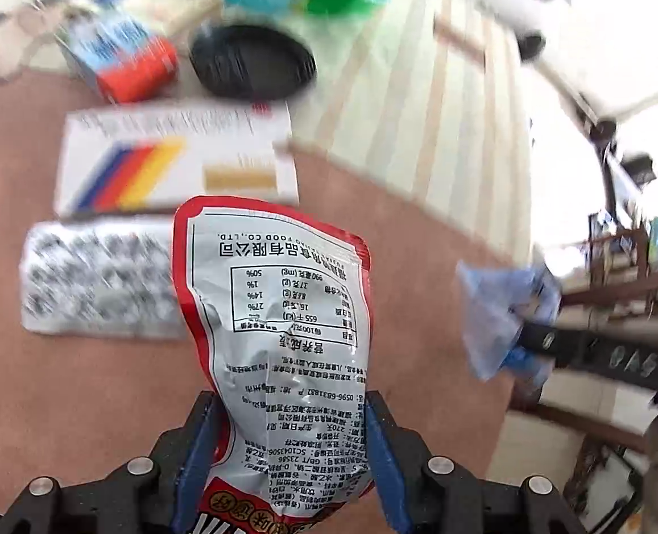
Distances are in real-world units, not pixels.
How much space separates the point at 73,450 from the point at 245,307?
13.7 cm

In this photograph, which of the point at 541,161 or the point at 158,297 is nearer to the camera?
the point at 158,297

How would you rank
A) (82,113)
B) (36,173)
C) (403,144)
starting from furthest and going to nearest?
1. (403,144)
2. (82,113)
3. (36,173)

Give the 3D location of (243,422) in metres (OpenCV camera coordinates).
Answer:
(-0.025, 0.046, 0.095)

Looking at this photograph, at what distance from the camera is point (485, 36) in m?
0.363

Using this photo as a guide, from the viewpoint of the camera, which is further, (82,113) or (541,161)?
(541,161)

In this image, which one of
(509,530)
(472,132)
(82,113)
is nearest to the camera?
(509,530)

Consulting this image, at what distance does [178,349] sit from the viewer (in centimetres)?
15.9

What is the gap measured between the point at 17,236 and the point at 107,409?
0.367ft

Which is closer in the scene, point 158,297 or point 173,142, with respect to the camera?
point 158,297

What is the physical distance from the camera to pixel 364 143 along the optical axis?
245mm

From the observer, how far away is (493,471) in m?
1.033

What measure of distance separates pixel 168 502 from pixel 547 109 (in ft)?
7.774

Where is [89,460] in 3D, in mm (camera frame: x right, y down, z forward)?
(-122, 97, 127)

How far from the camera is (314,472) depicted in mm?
97

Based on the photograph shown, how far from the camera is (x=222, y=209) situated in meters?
0.102

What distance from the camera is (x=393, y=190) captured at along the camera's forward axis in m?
0.247

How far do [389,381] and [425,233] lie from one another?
109 mm

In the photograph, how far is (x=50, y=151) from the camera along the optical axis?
0.500 feet

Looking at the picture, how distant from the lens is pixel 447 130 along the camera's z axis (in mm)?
282

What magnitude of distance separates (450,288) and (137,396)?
0.217 m

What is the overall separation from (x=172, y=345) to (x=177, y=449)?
0.300ft

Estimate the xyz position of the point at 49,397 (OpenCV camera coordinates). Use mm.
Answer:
(-143, 64, 127)
